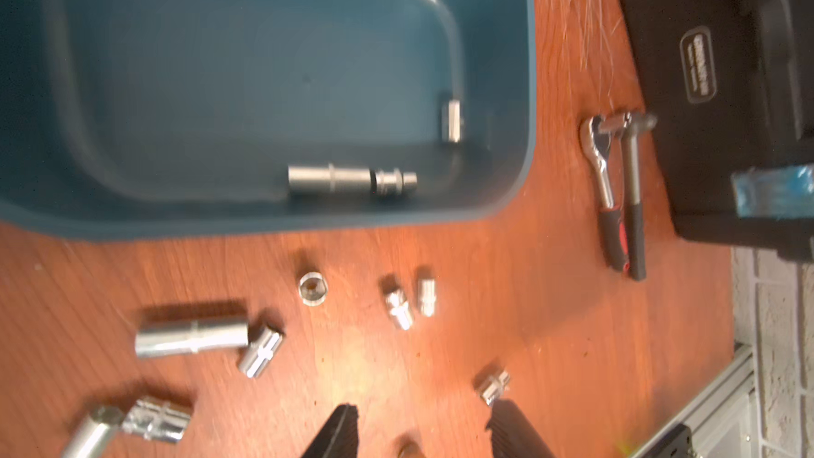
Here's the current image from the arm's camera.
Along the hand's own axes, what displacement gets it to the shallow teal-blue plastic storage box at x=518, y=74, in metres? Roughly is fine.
In the gripper's own frame, the offset from the fingertips to the shallow teal-blue plastic storage box at x=518, y=74 is 0.05 m right, 0.08 m up and 0.15 m forward.
